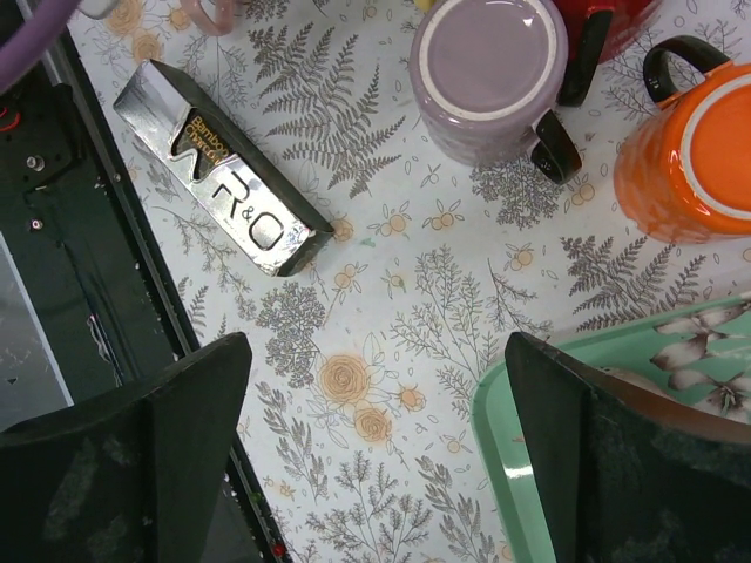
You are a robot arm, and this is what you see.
To push the red mug at (x=601, y=26) aside, should the gripper travel along the left or right part of the frame? Return JSON. Answer: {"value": "right"}
Someone named the side of the lilac mug at (x=488, y=59) that the red mug at (x=601, y=26) is on and got it right. Which side did they name, right or left? Return JSON. Answer: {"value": "right"}
After a 90-degree clockwise rotation of the image, is the lilac mug at (x=488, y=59) positioned below or above the orange mug at (x=682, y=175)? Return JSON. Answer: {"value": "above"}
Turn the image a quarter turn counterclockwise. Which of the lilac mug at (x=488, y=59) or the orange mug at (x=682, y=175) would then be further left? Return JSON. Answer: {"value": "the lilac mug"}
